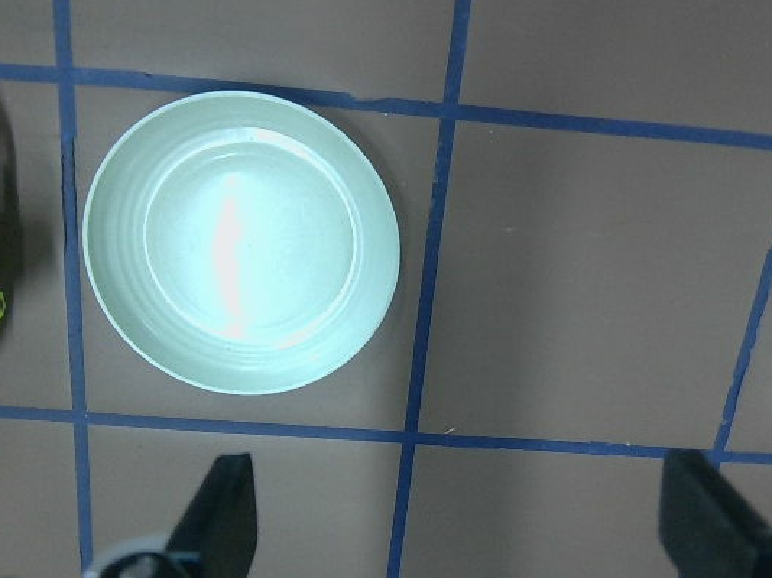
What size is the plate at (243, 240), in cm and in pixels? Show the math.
True size ≈ 19.9 cm
Opposite edges: (98, 172), (385, 315)
Apparent size = √((385 − 98)² + (315 − 172)²) = 321 px
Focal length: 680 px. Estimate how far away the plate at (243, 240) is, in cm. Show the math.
Depth = focal length × true size ÷ apparent size = 680 × 19.9 ÷ 321 = 42.2 cm
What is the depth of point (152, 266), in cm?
44.7
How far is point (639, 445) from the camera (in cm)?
51.7
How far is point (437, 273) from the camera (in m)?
0.47
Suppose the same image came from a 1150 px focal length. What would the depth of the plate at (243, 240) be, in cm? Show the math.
Depth = focal length × true size ÷ apparent size = 1150 × 19.9 ÷ 321 = 71.3 cm
